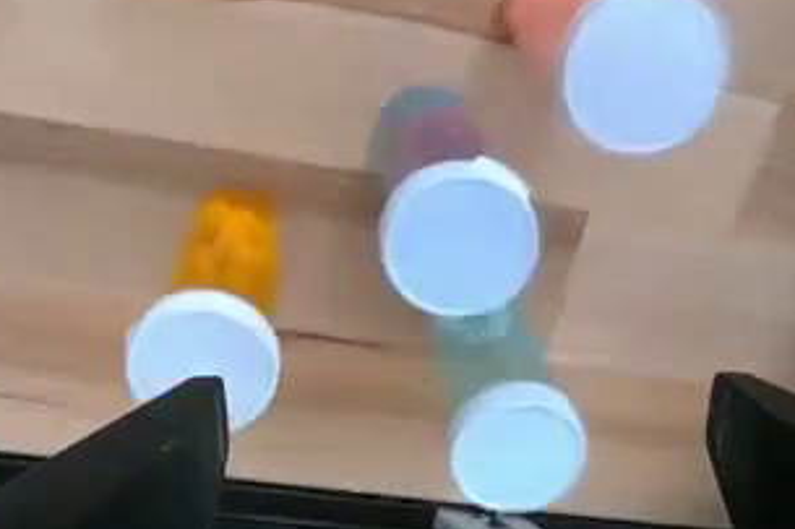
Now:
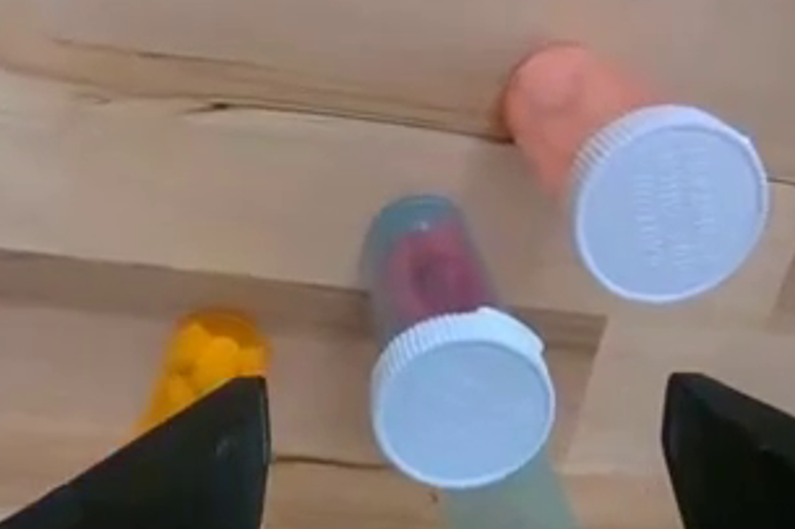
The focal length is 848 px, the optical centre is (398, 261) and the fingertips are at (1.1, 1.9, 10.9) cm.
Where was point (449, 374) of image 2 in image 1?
[448, 203]
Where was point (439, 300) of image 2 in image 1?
[440, 155]
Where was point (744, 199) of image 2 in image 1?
[709, 57]
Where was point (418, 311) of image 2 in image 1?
[421, 163]
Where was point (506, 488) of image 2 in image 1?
[495, 346]
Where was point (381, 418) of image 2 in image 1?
[389, 256]
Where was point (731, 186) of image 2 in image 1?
[697, 43]
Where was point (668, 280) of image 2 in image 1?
[643, 131]
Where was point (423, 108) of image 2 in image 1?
[433, 6]
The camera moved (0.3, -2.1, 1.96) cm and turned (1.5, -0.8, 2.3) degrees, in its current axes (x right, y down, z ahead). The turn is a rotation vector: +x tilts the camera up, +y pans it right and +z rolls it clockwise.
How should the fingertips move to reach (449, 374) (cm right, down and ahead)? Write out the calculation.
In image 1: (448, 203)
Lens distortion: small
With the camera's turn undone = (448, 203) rotated by (-1.5, 0.8, -2.3) degrees = (458, 223)
Parallax in y = 223 - 374 = -151 px
Pixels from centre = 223 - 261 = -38 px
Depth = (focal length × move down - pixels from centre × move ahead) / parallax = (848 × (-2.1) - (-38) × 1.96) / (-151) = (-1780.8 - (-74.48)) / (-151) = -1706.32 / (-151) = 11.3 cm
Right of the camera = (x - centre x) × depth / focal length = (449 - 398) × 11.3 / 848 = 0.7 cm
Down from the camera = (y - centre y) × depth / focal length = (374 - 261) × 11.3 / 848 = 1.5 cm
Offset = (right, down, depth) - fingertips = (0.7, 1.5, 11.3) - (1.1, 1.9, 10.9) = (-0.4, -0.4, 0.4) cm
Would closing now pinch that exact spot? yes
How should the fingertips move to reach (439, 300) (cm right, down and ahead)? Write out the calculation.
In image 1: (440, 155)
Lens distortion: small
With the camera's turn undone = (440, 155) rotated by (-1.5, 0.8, -2.3) degrees = (448, 176)
Parallax in y = 176 - 300 = -124 px
Pixels from centre = 176 - 261 = -85 px
Depth = (focal length × move down - pixels from centre × move ahead) / parallax = (848 × (-2.1) - (-85) × 1.96) / (-124) = (-1780.8 - (-166.6)) / (-124) = -1614.2 / (-124) = 13.0 cm
Right of the camera = (x - centre x) × depth / focal length = (439 - 398) × 13.0 / 848 = 0.6 cm
Down from the camera = (y - centre y) × depth / focal length = (300 - 261) × 13.0 / 848 = 0.6 cm
Offset = (right, down, depth) - fingertips = (0.6, 0.6, 13.0) - (1.1, 1.9, 10.9) = (-0.5, -1.3, 2.1) cm
Would closing now pinch that exact spot? no
